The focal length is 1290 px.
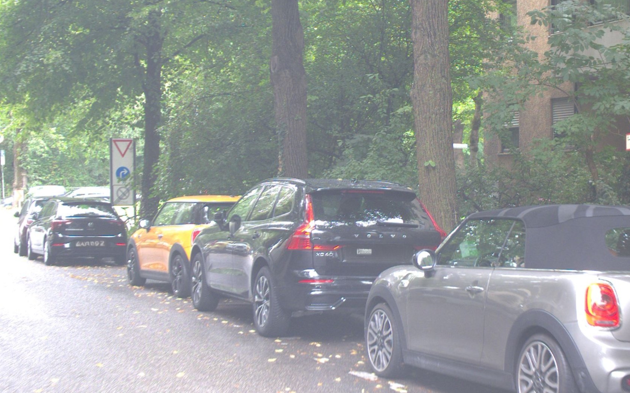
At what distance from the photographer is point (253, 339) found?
1282cm

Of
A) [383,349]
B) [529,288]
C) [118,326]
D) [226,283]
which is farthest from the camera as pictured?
[226,283]

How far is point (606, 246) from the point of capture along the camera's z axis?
8.23 metres

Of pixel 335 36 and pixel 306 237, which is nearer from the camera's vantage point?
pixel 306 237

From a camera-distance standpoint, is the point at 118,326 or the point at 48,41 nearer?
the point at 118,326

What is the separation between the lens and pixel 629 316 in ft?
25.8

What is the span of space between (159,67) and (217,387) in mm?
24682

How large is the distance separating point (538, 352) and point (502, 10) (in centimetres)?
2243

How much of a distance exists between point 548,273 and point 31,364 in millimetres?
4708

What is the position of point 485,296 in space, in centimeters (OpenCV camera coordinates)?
(119, 69, 899)

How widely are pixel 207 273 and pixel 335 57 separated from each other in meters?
15.3

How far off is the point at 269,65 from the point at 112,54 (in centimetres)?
588

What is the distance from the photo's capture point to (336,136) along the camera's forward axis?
3421cm

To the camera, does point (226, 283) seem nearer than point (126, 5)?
Yes

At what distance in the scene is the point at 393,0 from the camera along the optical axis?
28.7 metres

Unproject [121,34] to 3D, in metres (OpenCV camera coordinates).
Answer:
(-4.92, -4.09, 32.69)

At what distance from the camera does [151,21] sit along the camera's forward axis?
31.1 metres

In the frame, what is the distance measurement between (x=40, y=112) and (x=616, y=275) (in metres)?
28.3

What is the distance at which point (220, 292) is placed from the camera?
15742 mm

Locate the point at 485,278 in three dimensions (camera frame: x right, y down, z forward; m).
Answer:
(1.19, 0.57, 9.01)

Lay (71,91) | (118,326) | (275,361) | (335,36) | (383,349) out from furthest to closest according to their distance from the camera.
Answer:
(71,91) > (335,36) > (118,326) > (275,361) > (383,349)

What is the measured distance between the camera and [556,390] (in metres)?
8.18

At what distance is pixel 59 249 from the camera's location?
1074 inches
